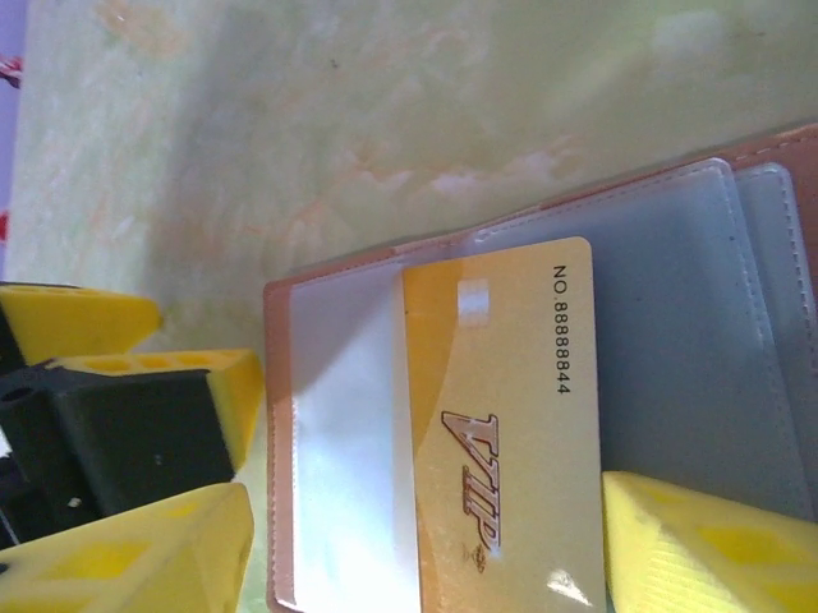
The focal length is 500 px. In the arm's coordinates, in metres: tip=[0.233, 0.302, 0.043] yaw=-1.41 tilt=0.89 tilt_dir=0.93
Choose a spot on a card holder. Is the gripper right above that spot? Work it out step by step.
Card holder: at (338, 432)
Spot straight below the gripper: (476, 486)
Offset right in the image ≈ -0.051 m
Offset up in the image ≈ 0.008 m
Image right, in the arm's axes = (cos(yaw), sin(yaw)) = (cos(-1.41), sin(-1.41)) = (0.160, -0.987)
Image up, in the arm's axes = (-sin(yaw), cos(yaw)) = (0.987, 0.160)
Move = offset right · image right + offset up · image up = -0.051 · (0.160, -0.987) + 0.008 · (0.987, 0.160) = (0.000, 0.052) m
Target = tip + move = (0.233, 0.302) + (0.000, 0.052) = (0.233, 0.354) m
Length of the move = √(0.000² + 0.052²) = 0.052 m
Lined up (within 0.02 m)? 0.052 ≥ 0.02, so no
